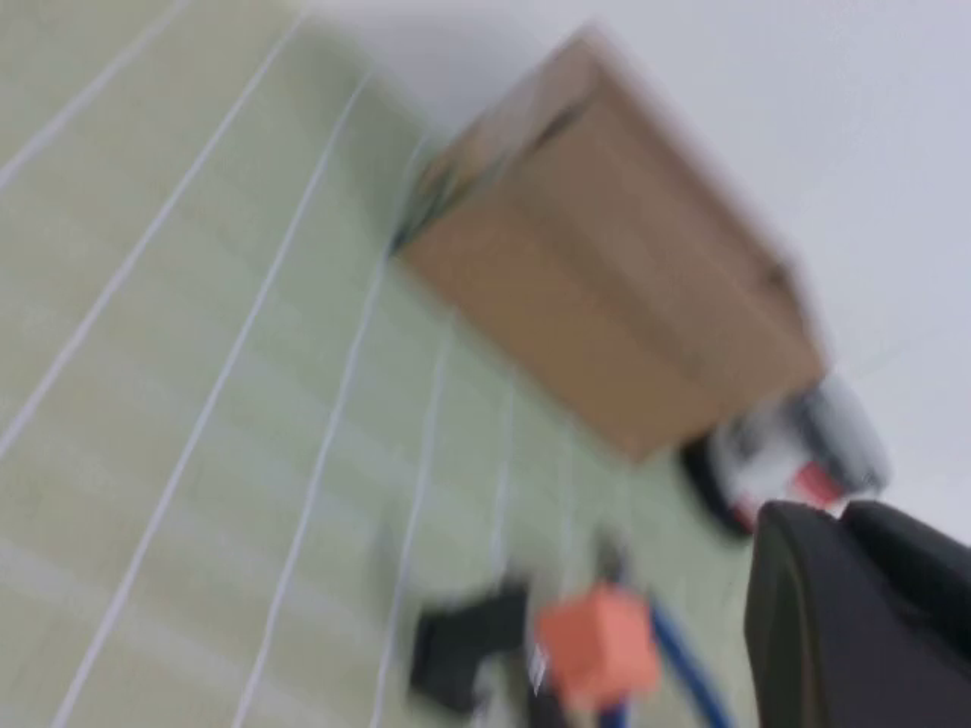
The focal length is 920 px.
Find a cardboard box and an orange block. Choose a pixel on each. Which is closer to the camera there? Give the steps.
Cardboard box: at (574, 235), depth ≈ 44.8 cm
Orange block: at (595, 636), depth ≈ 39.5 cm
Compare the depths: 39.5 < 44.8
Answer: orange block
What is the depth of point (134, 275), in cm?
33.5
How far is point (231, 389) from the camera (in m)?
0.342
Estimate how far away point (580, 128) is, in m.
0.411
